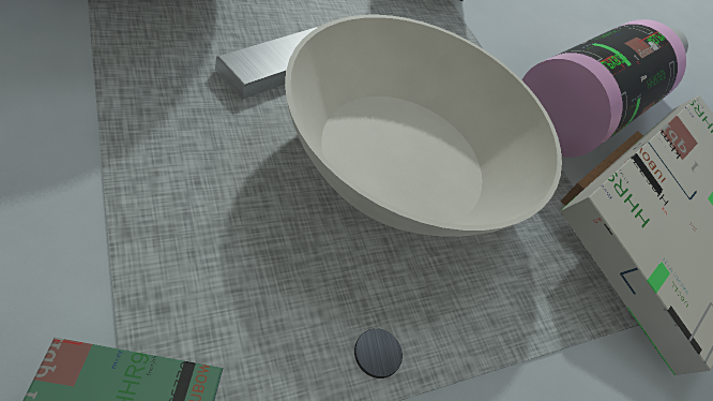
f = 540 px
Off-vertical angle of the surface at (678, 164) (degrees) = 74 degrees
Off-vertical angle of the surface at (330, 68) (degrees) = 33 degrees
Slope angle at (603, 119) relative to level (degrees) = 90 degrees
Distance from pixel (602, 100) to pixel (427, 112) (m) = 0.099m
